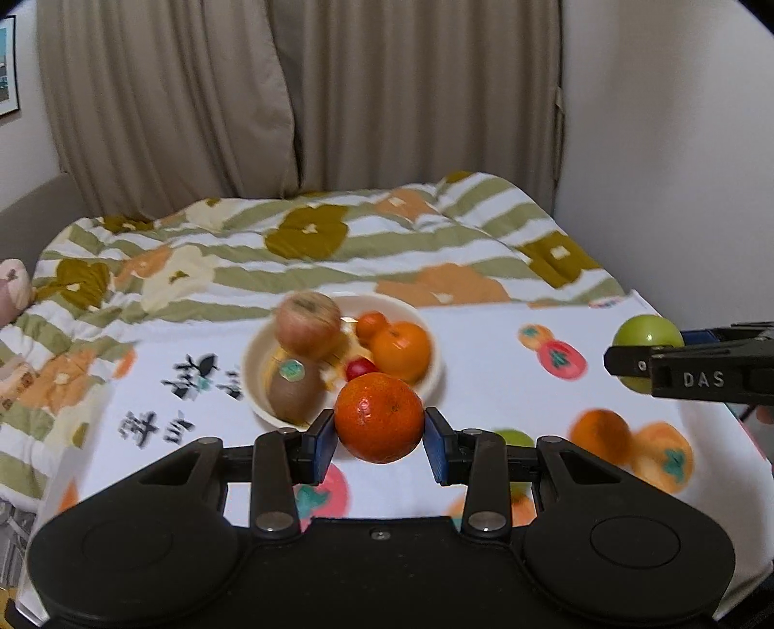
Prompt: For an observer way out past the big orange at (377, 411) and the kiwi, facing the camera, which would be the foreground object, the kiwi or the big orange at (377, 411)?
Response: The kiwi.

Prompt: Is it true that the kiwi is closer to the camera than the big orange at (377, 411)?
Response: No.

